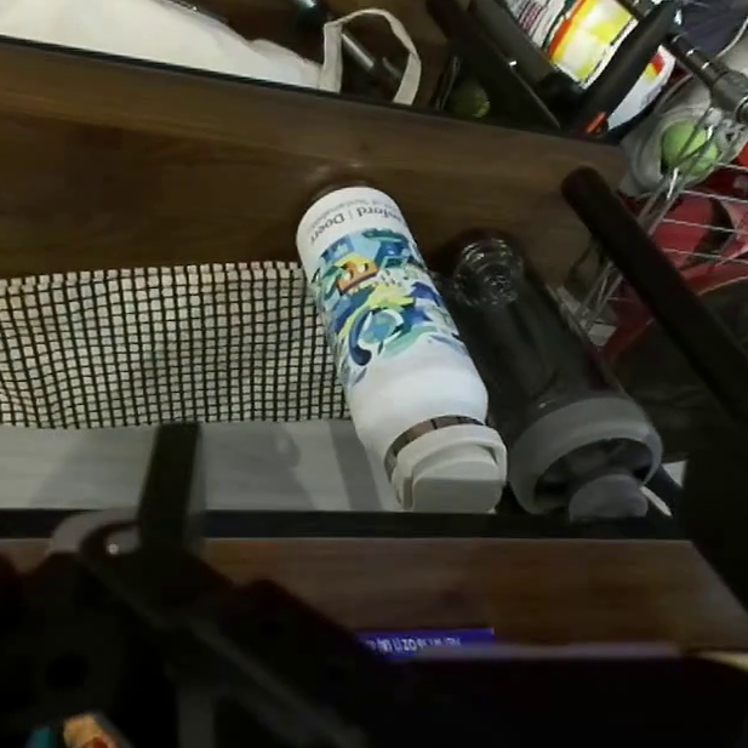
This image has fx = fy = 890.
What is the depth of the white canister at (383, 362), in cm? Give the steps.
True span ≈ 7.0 cm
Edges: (342, 382), (455, 328)
Apparent span = √((455 - 342)² + (382 - 328)²) = 125 px
Distance from the camera = focal length · true span / apparent span = 890 · 7.0 / 125 = 49.8 cm
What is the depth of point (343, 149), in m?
0.585
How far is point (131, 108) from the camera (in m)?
0.540
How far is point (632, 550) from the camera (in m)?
0.344
